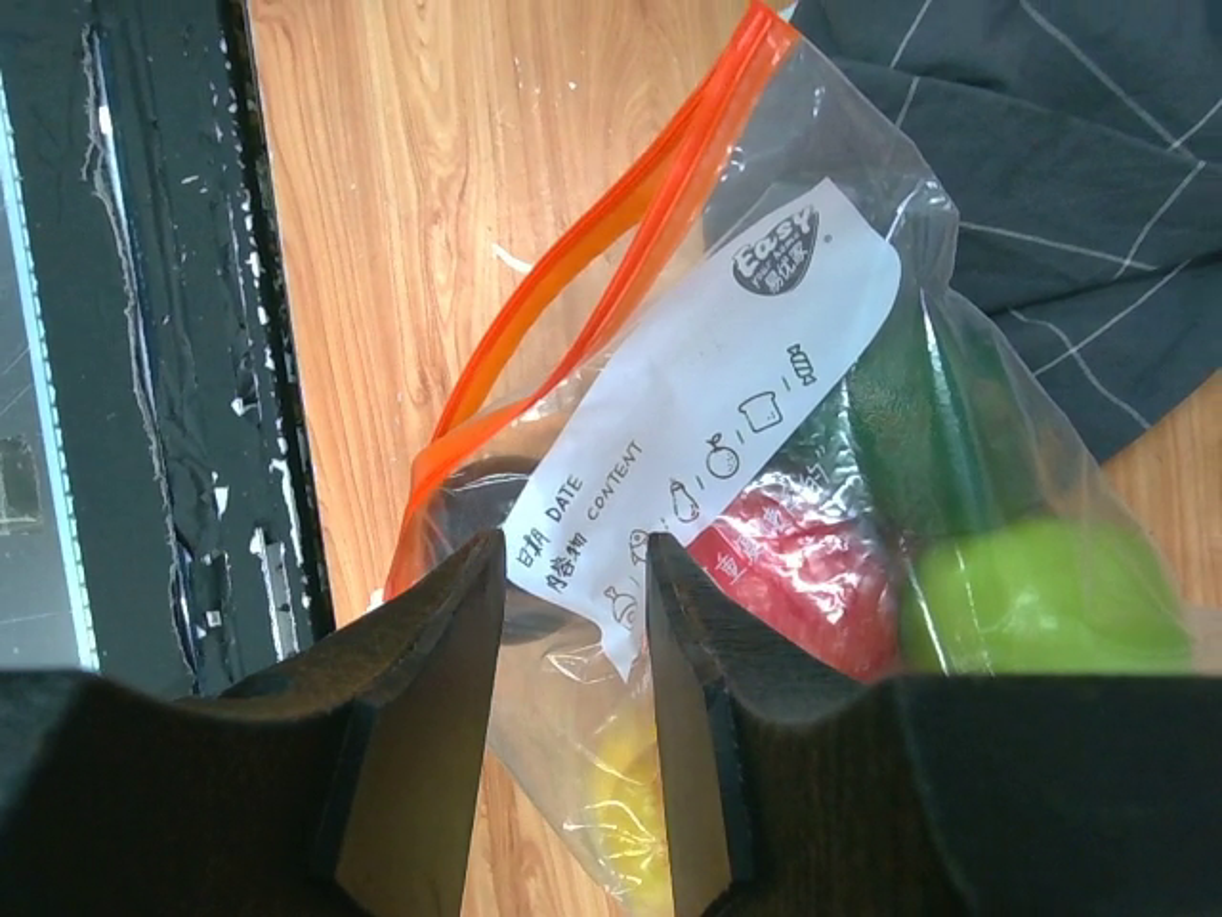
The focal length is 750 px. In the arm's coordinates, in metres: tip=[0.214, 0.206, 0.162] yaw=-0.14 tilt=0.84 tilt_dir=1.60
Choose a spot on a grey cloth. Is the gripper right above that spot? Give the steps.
Grey cloth: pixel (1062, 115)
Spot straight below the gripper: (617, 518)
Error right in the picture: about 0.128 m
Error up in the picture: about 0.120 m
Picture right, in the arm's axes = (cos(yaw), sin(yaw)) = (cos(-0.14), sin(-0.14)) = (0.990, -0.140)
Picture up, in the arm's axes = (-sin(yaw), cos(yaw)) = (0.140, 0.990)
Move = error right * picture right + error up * picture up = 0.128 * (0.990, -0.140) + 0.120 * (0.140, 0.990) = (0.144, 0.101) m
New position = tip + move = (0.214, 0.206) + (0.144, 0.101) = (0.358, 0.307) m
Distance to move = sqrt(0.144^2 + 0.101^2) = 0.176 m
Lined up (within 0.02 m)? 0.176 >= 0.02, so no
